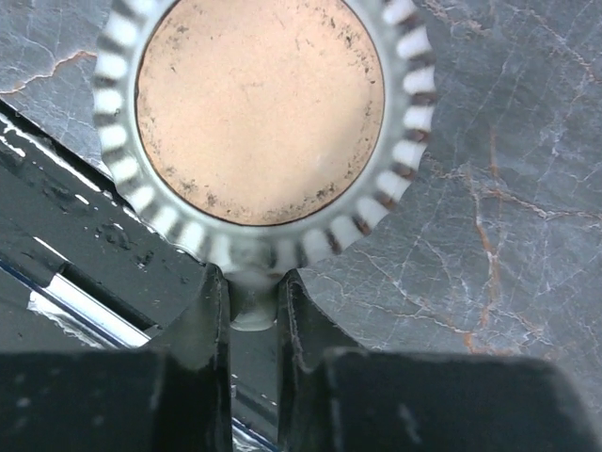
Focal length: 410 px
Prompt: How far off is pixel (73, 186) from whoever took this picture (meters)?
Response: 0.173

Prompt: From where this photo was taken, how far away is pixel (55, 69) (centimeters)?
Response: 16.1

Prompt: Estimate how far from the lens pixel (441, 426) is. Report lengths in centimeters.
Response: 3.2

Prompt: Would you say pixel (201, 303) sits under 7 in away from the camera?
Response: Yep.

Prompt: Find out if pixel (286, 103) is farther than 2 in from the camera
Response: Yep.

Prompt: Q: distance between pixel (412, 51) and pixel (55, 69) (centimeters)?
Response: 14.5

